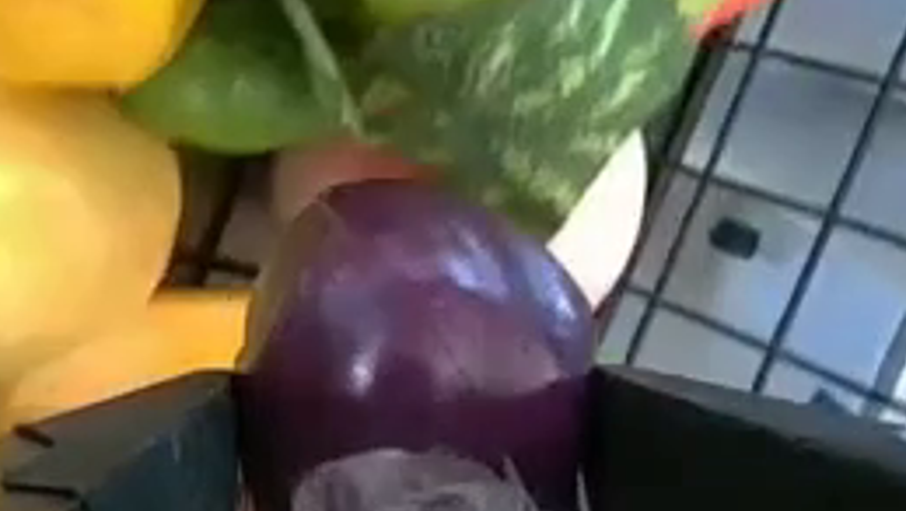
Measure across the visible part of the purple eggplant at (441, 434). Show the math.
Actual size ≈ 3.0 cm
Opposite edges: (244, 422), (582, 443)
Size in pixels = √((582 - 244)² + (443 - 422)²) = 339 px
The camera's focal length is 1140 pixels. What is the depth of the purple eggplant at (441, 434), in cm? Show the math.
Distance from the camera = focal length × actual size / size in pixels = 1140 × 3.0 / 339 = 10.1 cm
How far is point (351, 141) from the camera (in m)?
0.155
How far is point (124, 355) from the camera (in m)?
0.178
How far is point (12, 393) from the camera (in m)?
0.170
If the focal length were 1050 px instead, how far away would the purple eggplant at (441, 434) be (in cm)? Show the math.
Distance from the camera = focal length × actual size / size in pixels = 1050 × 3.0 / 339 = 9.3 cm
